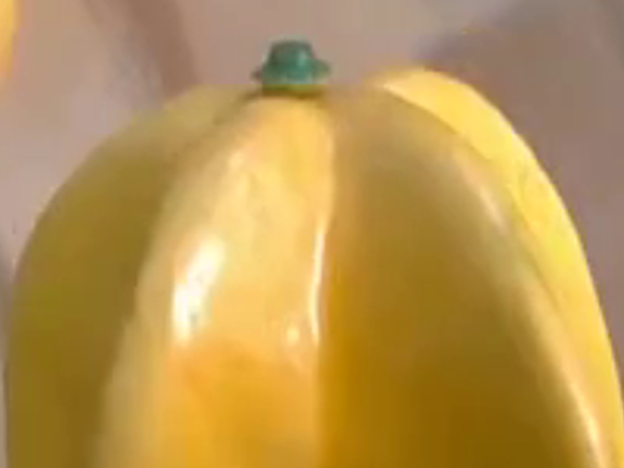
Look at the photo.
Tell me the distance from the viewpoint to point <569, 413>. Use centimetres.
8.0 centimetres
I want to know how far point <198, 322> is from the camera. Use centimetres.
7.7 centimetres
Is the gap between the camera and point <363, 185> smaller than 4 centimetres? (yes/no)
no
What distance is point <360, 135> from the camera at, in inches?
3.3 inches
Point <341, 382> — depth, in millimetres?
80 millimetres
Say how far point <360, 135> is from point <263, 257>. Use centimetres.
1.3 centimetres
